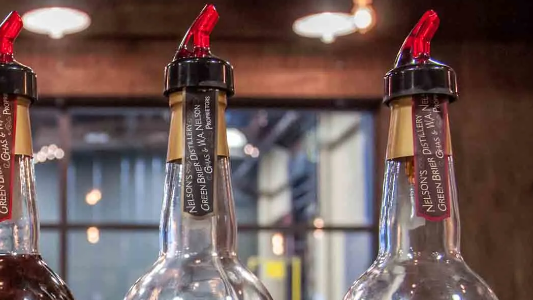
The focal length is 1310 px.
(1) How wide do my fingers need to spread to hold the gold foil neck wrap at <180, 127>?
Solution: I'd estimate 3.0 centimetres.
